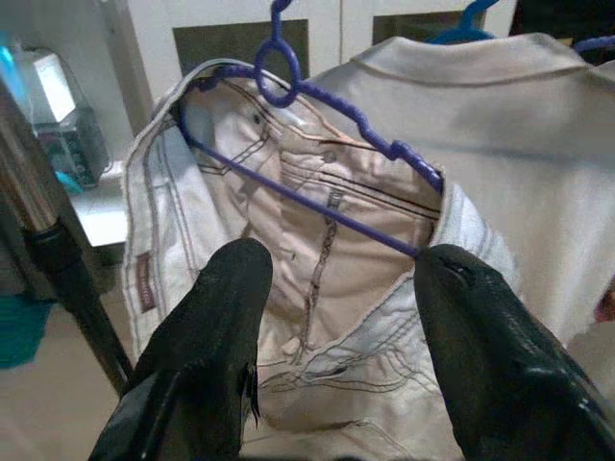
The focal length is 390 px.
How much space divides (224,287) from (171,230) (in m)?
0.215

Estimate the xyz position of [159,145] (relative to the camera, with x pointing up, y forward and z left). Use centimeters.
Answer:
(5.8, 26.7, 10.4)

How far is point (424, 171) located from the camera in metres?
0.203

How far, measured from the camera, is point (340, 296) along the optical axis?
25.4cm

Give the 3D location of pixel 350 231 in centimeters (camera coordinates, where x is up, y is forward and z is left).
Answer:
(-0.1, 25.1, -2.5)

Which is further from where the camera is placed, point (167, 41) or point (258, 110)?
point (167, 41)

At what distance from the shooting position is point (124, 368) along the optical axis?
379 mm

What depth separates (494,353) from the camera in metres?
0.063

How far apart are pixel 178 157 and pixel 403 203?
160mm

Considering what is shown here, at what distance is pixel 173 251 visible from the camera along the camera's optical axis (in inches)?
10.90

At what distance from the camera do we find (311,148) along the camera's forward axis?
260mm

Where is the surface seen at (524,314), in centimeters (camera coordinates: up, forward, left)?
(-1.5, 6.7, -3.7)

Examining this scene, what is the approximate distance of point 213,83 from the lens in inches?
10.82

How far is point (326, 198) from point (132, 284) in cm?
14.6

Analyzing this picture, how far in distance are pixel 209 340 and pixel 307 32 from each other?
78.6cm

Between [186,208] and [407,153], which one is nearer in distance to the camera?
[407,153]

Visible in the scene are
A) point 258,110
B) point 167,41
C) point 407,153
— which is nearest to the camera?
point 407,153

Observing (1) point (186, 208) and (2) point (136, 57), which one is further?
(2) point (136, 57)

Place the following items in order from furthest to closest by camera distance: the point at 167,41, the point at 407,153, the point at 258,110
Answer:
the point at 167,41, the point at 258,110, the point at 407,153

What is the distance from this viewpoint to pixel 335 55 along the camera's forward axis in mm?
776

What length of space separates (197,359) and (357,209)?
0.195 m

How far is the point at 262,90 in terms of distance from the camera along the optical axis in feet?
0.851

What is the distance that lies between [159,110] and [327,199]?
0.422ft
